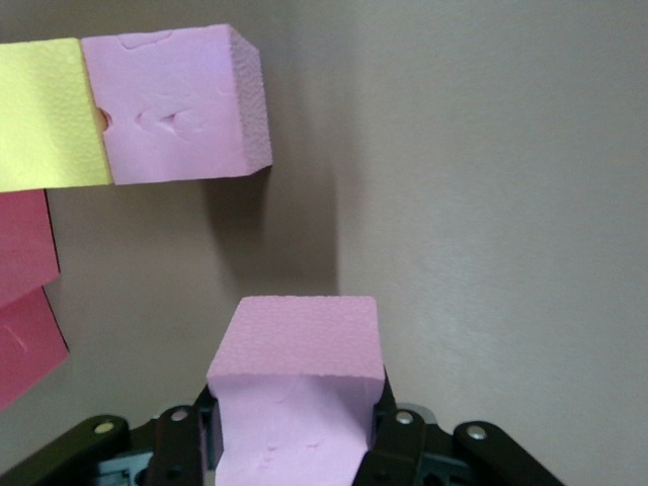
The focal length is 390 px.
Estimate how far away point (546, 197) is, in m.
0.218
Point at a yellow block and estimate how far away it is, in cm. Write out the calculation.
Position in the image: (46, 115)
Edge pixels: (46, 40), (56, 187)
Size in the image = √((56 − 46)² + (187 − 40)²) = 147 px
Physical size ≈ 5.9 cm
Depth = focal length × physical size ÷ size in the image = 390 × 5.9 ÷ 147 = 15.7 cm
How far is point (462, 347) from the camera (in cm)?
24.9
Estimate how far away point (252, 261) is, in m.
0.242
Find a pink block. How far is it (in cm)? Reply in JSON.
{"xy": [299, 385], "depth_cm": 12.0}
